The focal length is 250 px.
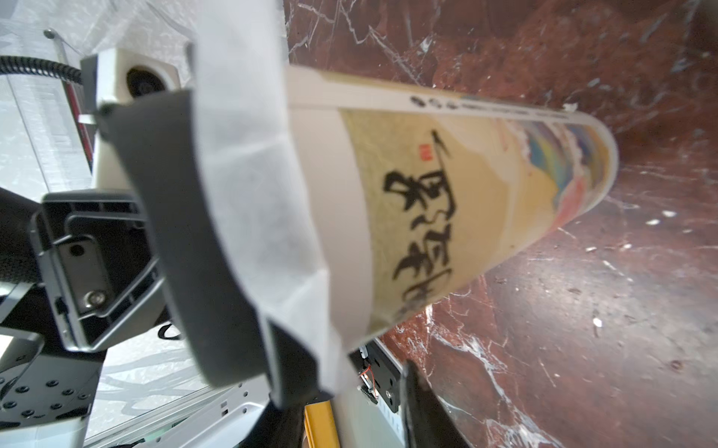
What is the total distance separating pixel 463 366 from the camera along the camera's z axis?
0.243m

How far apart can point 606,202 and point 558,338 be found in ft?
0.283

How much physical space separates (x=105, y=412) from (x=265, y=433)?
804 millimetres

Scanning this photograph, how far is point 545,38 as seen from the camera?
14.1cm

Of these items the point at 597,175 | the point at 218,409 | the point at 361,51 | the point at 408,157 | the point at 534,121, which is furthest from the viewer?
the point at 218,409

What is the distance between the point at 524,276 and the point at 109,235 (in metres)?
0.238

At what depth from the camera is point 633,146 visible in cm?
11.9

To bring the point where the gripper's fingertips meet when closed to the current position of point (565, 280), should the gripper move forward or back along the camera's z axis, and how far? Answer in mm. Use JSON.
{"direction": "forward", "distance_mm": 59}

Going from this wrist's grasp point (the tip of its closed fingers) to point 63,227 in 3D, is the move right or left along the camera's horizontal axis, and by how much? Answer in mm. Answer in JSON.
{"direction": "left", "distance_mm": 118}

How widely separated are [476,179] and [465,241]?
0.015 metres

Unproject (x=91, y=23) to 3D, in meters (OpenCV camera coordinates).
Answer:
(-0.422, -0.307, 0.410)

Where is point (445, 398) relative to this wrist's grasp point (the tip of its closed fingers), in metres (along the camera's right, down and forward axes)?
(0.103, 0.126, 0.179)

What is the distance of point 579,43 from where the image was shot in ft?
0.423

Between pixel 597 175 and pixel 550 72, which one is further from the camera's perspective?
pixel 550 72

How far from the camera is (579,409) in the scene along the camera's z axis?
6.32 inches

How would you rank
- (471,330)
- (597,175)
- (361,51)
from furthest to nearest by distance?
(361,51) > (471,330) > (597,175)

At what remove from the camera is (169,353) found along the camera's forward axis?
59.8cm

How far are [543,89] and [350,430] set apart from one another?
2.289 ft

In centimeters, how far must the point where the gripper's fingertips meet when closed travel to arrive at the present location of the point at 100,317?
10.7

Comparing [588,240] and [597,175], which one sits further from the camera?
[588,240]

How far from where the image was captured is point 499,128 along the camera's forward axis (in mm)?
76

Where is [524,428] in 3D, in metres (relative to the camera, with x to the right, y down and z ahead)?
(0.137, 0.149, 0.197)

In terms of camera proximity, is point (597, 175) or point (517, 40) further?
point (517, 40)

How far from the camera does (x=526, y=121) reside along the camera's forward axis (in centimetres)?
8.7

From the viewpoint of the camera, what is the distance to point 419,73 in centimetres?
22.2

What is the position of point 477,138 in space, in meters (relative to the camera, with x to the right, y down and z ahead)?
(0.035, -0.022, 0.069)

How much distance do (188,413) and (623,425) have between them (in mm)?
794
